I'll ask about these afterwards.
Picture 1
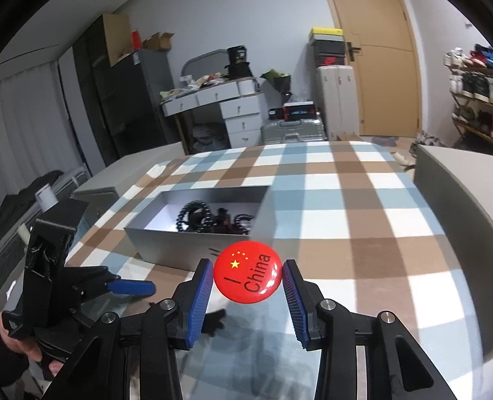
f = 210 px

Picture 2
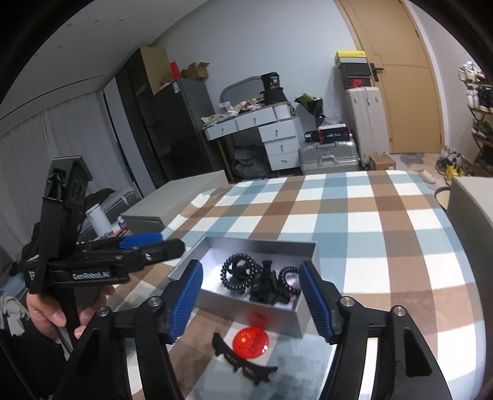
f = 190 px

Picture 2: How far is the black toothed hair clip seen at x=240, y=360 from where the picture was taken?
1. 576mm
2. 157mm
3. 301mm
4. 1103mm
2.
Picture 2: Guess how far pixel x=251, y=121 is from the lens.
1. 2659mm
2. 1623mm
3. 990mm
2.
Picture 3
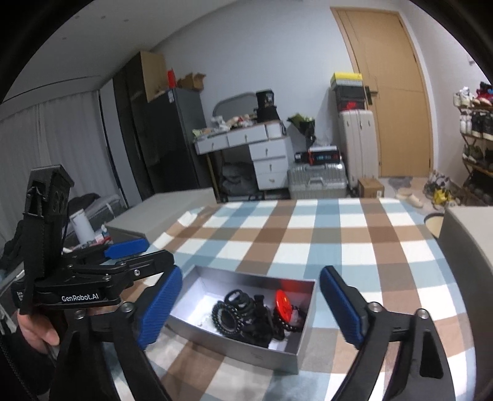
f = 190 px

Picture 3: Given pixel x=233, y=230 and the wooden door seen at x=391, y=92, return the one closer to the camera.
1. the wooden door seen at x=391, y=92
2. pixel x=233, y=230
2.
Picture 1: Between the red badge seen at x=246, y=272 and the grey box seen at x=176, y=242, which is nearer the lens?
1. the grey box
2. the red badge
2.
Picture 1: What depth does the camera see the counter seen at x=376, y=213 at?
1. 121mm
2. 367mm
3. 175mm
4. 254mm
4.
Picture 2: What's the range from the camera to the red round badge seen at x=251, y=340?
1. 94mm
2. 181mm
2.
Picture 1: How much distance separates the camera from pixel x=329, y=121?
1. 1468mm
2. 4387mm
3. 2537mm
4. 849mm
1.
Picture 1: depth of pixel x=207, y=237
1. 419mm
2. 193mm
2.
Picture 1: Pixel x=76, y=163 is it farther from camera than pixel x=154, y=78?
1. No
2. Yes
2.
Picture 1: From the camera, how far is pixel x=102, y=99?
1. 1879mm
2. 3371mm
1.
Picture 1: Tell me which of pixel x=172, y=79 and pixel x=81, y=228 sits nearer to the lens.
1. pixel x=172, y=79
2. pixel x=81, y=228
2.
